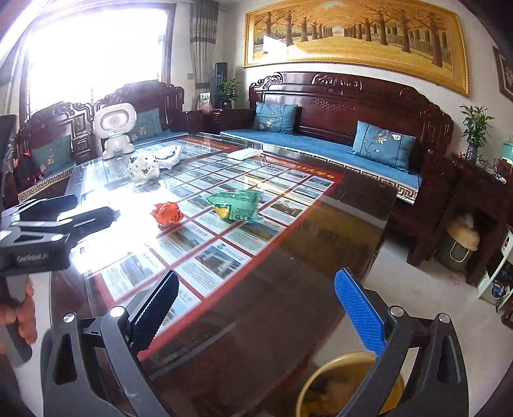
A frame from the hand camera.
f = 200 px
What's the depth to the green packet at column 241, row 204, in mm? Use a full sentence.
The camera sees the green packet at column 241, row 204 at a depth of 367 mm.
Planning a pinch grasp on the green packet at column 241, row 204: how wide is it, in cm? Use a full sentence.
The real width of the green packet at column 241, row 204 is roughly 5.3 cm.
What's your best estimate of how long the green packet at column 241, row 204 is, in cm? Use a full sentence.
The actual length of the green packet at column 241, row 204 is close to 8.2 cm.
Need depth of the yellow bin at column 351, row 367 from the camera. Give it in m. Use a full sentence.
The yellow bin at column 351, row 367 has a depth from the camera of 0.363 m.
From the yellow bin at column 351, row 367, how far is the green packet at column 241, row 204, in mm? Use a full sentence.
From the yellow bin at column 351, row 367 to the green packet at column 241, row 204 it is 514 mm.
